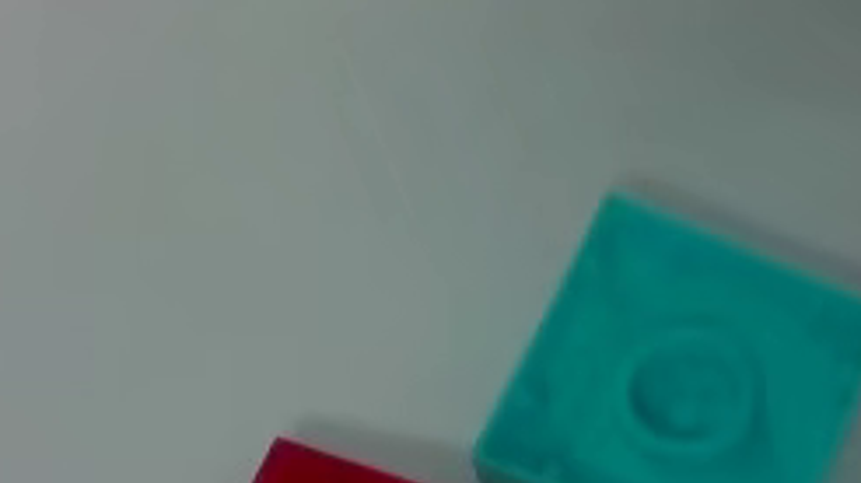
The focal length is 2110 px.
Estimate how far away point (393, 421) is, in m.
0.22
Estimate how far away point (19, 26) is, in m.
0.23
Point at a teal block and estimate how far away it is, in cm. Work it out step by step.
Location: (670, 421)
Endpoints: (536, 332), (830, 465)
Size in the image = √((830 - 536)² + (465 - 332)²) = 323 px
Physical size ≈ 3.1 cm
Distance from the camera = focal length · physical size / size in the image = 2110 · 3.1 / 323 = 20.3 cm
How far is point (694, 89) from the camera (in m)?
0.23
